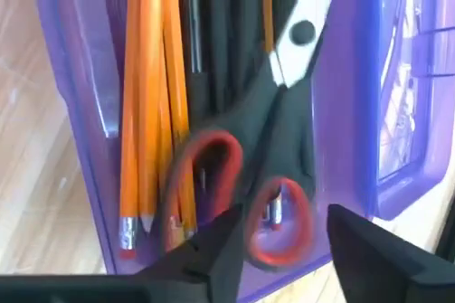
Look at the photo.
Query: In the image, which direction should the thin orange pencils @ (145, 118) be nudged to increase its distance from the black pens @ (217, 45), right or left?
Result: Left
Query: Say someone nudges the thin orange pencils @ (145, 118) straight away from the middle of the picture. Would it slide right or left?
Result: Left
